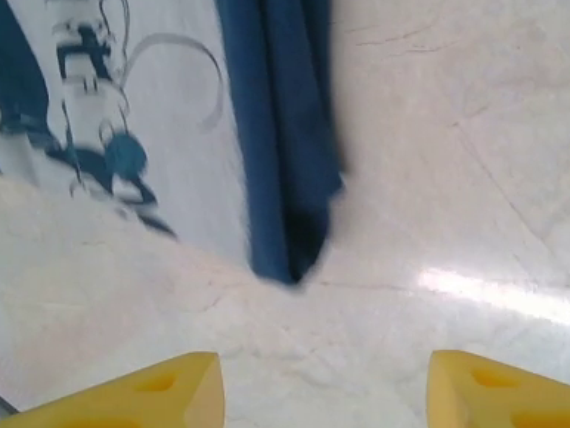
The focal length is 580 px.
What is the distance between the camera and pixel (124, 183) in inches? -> 9.3 inches.
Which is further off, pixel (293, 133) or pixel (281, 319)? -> Pixel (281, 319).
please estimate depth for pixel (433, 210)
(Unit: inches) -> 7.4 inches.
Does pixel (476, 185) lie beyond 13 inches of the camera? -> No.
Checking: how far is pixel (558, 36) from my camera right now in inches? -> 5.7 inches.
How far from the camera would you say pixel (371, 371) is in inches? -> 9.3 inches.
